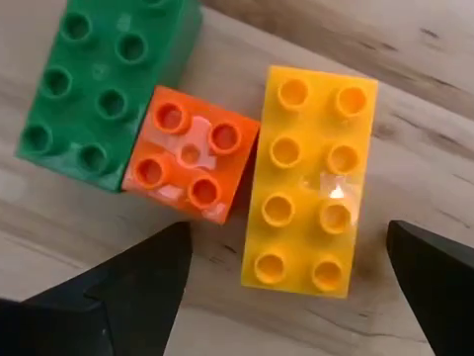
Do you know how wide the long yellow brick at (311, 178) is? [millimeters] 30 mm.
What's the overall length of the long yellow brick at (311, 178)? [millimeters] 60 mm.
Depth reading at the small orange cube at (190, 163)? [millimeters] 88 mm.
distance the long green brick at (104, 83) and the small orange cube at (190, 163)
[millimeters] 33 mm.
